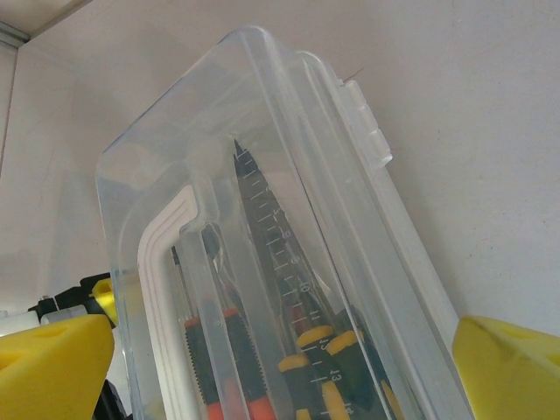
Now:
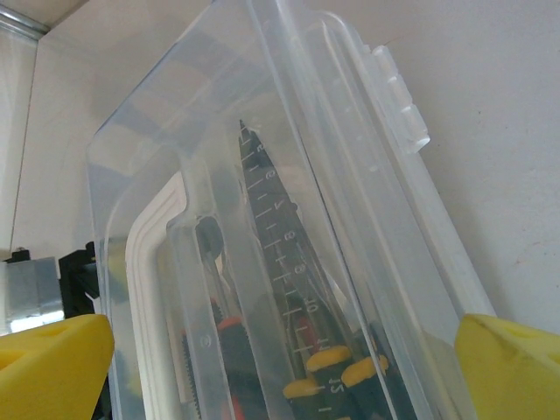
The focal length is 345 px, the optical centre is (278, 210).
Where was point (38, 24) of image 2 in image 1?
[18, 32]
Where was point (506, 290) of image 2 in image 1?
[461, 280]
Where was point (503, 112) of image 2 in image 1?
[457, 130]
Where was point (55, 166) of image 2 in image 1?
[39, 174]
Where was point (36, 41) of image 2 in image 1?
[15, 48]
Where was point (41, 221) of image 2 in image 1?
[24, 229]
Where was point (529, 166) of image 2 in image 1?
[478, 176]
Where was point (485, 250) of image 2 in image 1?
[444, 246]
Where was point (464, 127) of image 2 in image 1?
[426, 142]
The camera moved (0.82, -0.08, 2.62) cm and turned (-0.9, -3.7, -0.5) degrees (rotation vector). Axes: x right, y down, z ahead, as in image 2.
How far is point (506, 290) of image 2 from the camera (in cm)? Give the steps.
Match in image 1: (461, 280)
Lens distortion: small
Corrected for the turn = (461, 280) rotated by (0.9, 3.7, 0.5) degrees = (489, 279)
Shift in x = 489 - 506 = -17 px
Pixels from centre = 489 - 278 = 211 px
Depth = (focal length * move right - pixels from centre * move ahead) / shift = (345 * 0.82 - 211 * 2.62) / (-17) = (282.9 - 552.82) / (-17) = -269.92 / (-17) = 15.9 cm
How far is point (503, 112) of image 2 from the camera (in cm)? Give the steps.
Match in image 1: (457, 130)
Lens distortion: small
Corrected for the turn = (457, 130) rotated by (0.9, 3.7, 0.5) degrees = (488, 123)
Shift in x = 488 - 503 = -15 px
Pixels from centre = 488 - 278 = 210 px
Depth = (focal length * move right - pixels from centre * move ahead) / shift = (345 * 0.82 - 210 * 2.62) / (-15) = (282.9 - 550.2) / (-15) = -267.3 / (-15) = 17.8 cm
